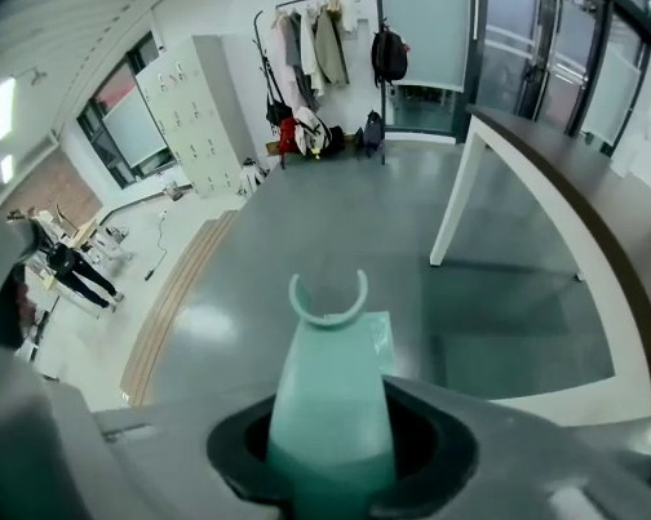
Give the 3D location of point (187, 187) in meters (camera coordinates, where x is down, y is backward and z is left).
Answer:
(-1.285, -3.027, 2.409)

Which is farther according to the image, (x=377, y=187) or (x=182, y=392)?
(x=377, y=187)

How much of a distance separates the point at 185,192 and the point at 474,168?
385.4cm

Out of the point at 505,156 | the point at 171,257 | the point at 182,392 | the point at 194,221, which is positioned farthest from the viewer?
the point at 194,221

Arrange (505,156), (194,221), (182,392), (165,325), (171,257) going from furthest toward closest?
1. (194,221)
2. (171,257)
3. (165,325)
4. (182,392)
5. (505,156)

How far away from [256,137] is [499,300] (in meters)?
2.841

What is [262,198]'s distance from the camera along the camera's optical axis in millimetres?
1661

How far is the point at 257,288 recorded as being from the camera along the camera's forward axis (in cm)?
105.3

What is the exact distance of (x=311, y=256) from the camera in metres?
1.119

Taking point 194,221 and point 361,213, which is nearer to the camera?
point 361,213

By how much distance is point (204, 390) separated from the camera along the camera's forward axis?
0.751 meters

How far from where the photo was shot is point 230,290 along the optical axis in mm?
1082

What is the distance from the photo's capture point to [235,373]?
2.566 feet

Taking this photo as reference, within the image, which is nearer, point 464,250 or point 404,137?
point 464,250

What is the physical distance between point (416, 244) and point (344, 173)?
1.004m

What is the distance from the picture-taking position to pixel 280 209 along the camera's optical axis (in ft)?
4.867

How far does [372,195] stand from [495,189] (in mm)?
1099

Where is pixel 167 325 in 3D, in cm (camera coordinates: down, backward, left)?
(43.3, -113.9, 111.8)

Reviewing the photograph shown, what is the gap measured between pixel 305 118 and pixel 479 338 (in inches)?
80.73

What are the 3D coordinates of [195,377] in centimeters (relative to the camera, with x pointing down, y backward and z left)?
(57.1, -79.7, 66.7)

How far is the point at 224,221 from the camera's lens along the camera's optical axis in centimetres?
177.4

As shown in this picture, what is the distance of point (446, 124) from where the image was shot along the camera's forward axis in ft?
6.105

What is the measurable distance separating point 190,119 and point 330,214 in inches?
75.65
